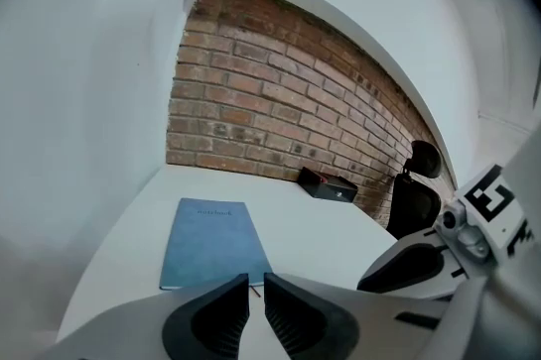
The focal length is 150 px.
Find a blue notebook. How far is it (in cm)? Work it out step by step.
Position in the image: (211, 241)
Opposite edges: (167, 244), (258, 238)
Apparent size = √((258 − 167)² + (244 − 238)²) = 91 px
Physical size ≈ 15.0 cm
Depth = focal length × physical size / apparent size = 150 × 15.0 / 91 = 24.7 cm
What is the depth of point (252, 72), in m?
0.421
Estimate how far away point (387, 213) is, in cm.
105.3
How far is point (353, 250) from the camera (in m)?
0.314
